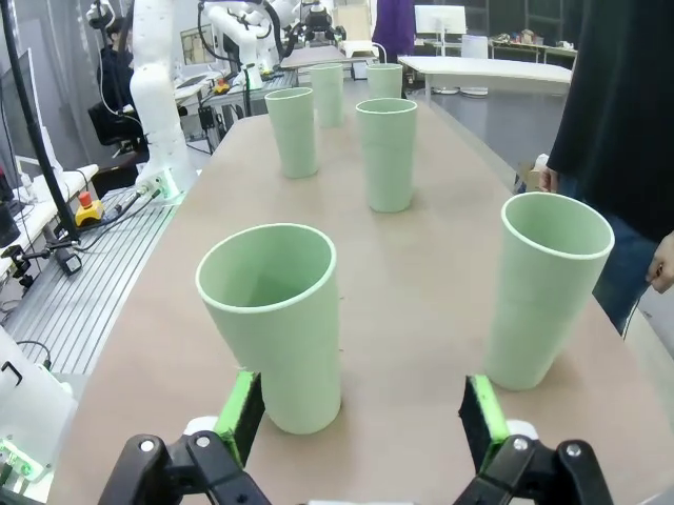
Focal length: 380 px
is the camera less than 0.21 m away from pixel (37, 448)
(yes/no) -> No
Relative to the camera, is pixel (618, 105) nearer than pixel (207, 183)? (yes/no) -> Yes
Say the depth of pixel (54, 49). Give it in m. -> 2.780 m
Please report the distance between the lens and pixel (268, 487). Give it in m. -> 0.263 m
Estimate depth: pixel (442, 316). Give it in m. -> 0.395 m
